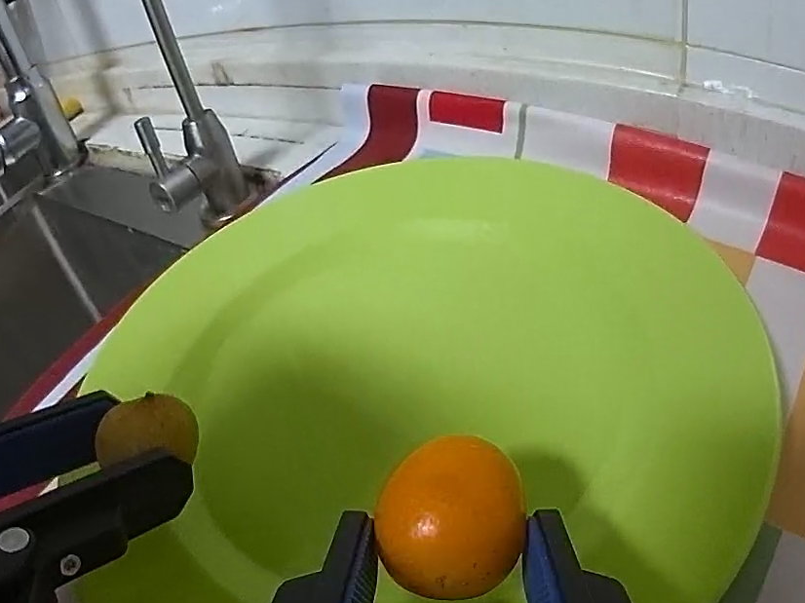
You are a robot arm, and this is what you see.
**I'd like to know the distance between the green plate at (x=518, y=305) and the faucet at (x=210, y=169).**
A string stretched from the green plate at (x=518, y=305) to the faucet at (x=210, y=169) would measure 0.196 metres.

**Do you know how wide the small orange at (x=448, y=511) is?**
The estimated width of the small orange at (x=448, y=511) is 0.029 metres.

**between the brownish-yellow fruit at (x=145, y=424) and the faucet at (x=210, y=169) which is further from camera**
Of the brownish-yellow fruit at (x=145, y=424) and the faucet at (x=210, y=169), the more distant from the viewpoint is the faucet.

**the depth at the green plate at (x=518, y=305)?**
Relative to the camera, the green plate at (x=518, y=305) sits at a depth of 0.196 metres.

